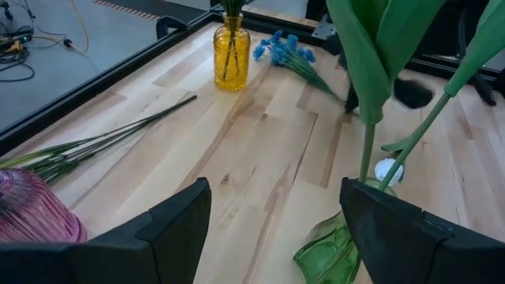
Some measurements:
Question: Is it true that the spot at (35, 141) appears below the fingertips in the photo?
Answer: No.

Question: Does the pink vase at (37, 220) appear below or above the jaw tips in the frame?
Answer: In the frame, the pink vase at (37, 220) is below the jaw tips.

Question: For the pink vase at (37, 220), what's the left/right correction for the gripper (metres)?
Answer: 0.188 metres left, approximately.

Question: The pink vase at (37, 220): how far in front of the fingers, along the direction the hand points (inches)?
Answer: 3.0 inches forward.

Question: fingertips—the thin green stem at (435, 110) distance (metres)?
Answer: roughly 0.131 metres

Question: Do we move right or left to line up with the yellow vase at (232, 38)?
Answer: I'm going with left.

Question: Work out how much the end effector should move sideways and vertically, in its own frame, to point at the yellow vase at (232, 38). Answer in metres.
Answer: The gripper should go 0.049 metres left and 0.077 metres up.

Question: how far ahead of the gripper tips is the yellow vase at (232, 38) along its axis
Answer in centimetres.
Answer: 36.4 centimetres ahead.

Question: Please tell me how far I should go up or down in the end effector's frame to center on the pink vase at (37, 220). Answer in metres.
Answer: The gripper's vertical error to the pink vase at (37, 220), expressed in its own frame, is 0.074 metres down.

